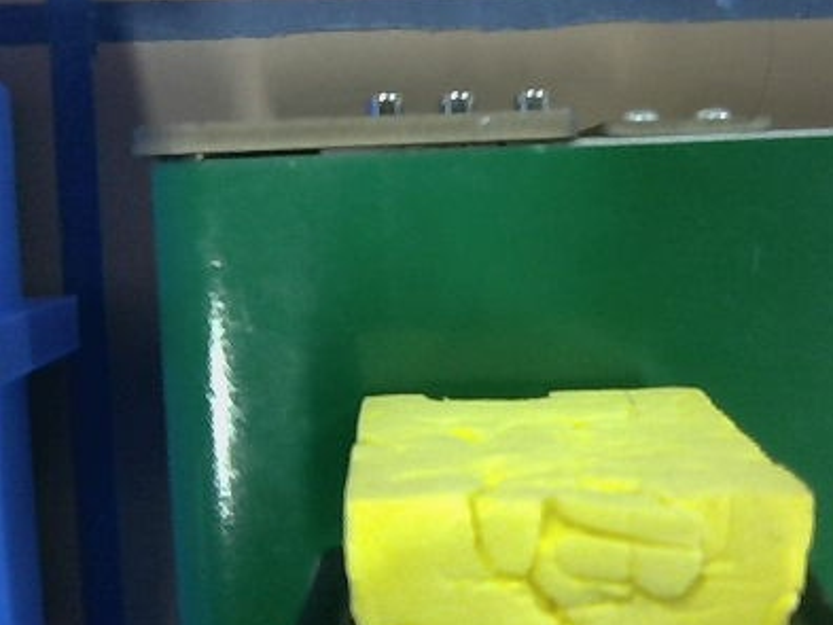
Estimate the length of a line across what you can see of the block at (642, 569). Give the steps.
Physical size ≈ 5.8 cm
Opposite edges: (346, 569), (806, 569)
Size in the image = 806 - 346 = 460 px
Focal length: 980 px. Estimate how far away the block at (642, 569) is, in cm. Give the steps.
Distance from the camera = focal length * physical size / size in the image = 980 * 5.8 / 460 = 12.4 cm
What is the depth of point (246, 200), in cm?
17.2
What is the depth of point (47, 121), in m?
0.238
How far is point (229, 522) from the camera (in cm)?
17.4
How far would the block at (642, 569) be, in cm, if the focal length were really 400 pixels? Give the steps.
Distance from the camera = focal length * physical size / size in the image = 400 * 5.8 / 460 = 5.0 cm
